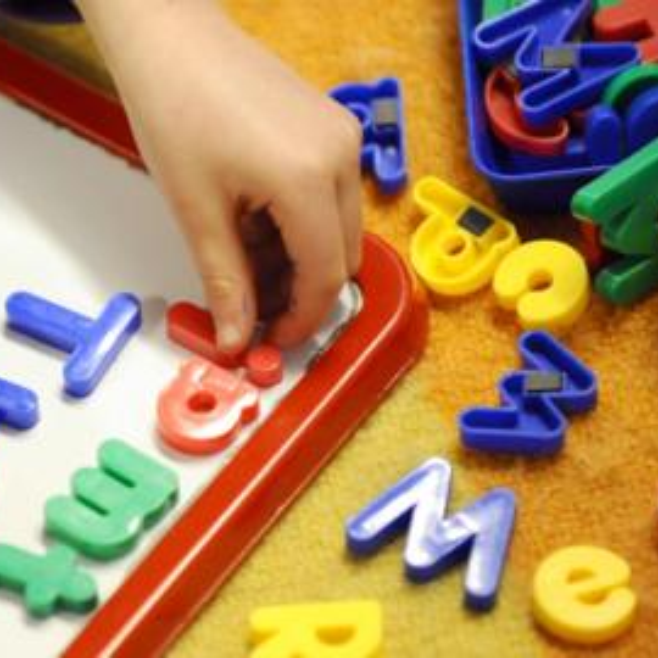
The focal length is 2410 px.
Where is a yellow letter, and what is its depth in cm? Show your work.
Position in the image: (456, 240)
Edges: (430, 176), (478, 288)
Apparent span = √((478 − 430)² + (288 − 176)²) = 122 px
Actual span ≈ 3.3 cm
Depth = focal length × actual span / apparent span = 2410 × 3.3 / 122 = 65.2 cm
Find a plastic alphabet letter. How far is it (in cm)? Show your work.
Position in the image: (439, 530)
Edges: (364, 508), (505, 554)
Apparent span = √((505 − 364)² + (554 − 508)²) = 148 px
Actual span ≈ 3.6 cm
Depth = focal length × actual span / apparent span = 2410 × 3.6 / 148 = 58.6 cm
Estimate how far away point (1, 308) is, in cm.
64.5
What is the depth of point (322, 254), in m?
0.594
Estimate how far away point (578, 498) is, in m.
0.592
